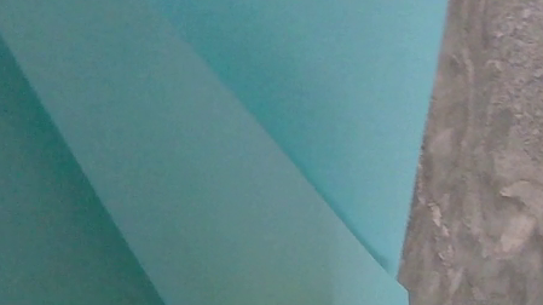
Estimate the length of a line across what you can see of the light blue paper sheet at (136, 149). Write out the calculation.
True span ≈ 2.0 cm
Endpoints: (93, 187), (217, 79)
Span in the image = √((217 - 93)² + (187 - 79)²) = 164 px
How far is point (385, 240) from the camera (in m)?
0.095
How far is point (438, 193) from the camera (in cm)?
13.2
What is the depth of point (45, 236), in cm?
6.6
